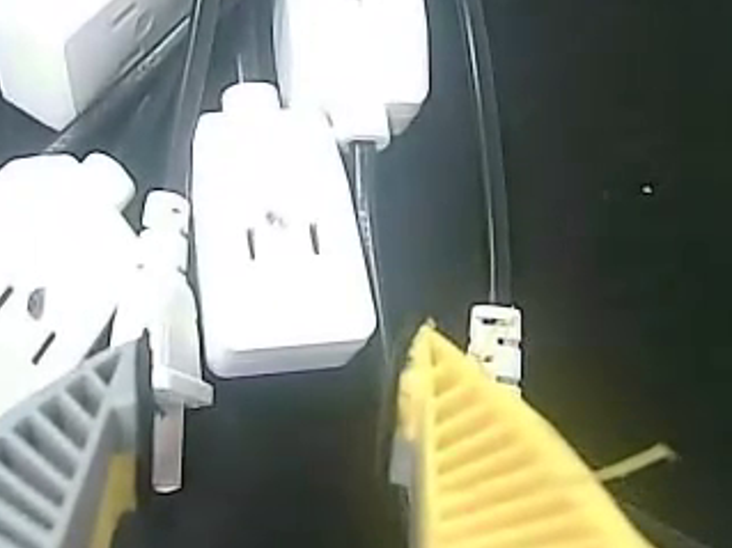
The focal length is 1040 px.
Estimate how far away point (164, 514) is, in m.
0.190
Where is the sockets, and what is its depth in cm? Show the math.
Position in the image: (274, 225)
Edges: (265, 83), (293, 370)
Span in the image = √((293 - 265)² + (370 - 83)²) = 288 px
Real span ≈ 5.9 cm
Distance from the camera = focal length × real span / span in the image = 1040 × 5.9 / 288 = 21.3 cm
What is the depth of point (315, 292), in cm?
19.0
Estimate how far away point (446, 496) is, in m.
0.105
